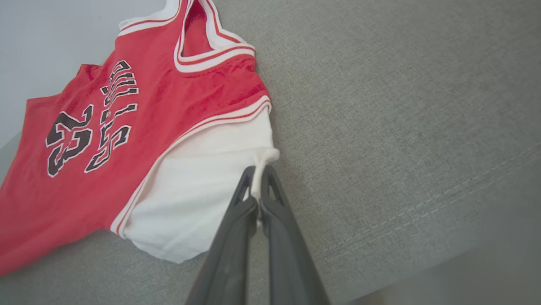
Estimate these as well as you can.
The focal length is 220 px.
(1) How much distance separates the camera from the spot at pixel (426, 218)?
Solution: Around 0.138m.
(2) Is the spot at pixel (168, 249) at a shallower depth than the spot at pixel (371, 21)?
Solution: yes
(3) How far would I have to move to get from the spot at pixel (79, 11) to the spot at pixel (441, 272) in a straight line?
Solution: I'd say 0.773m.
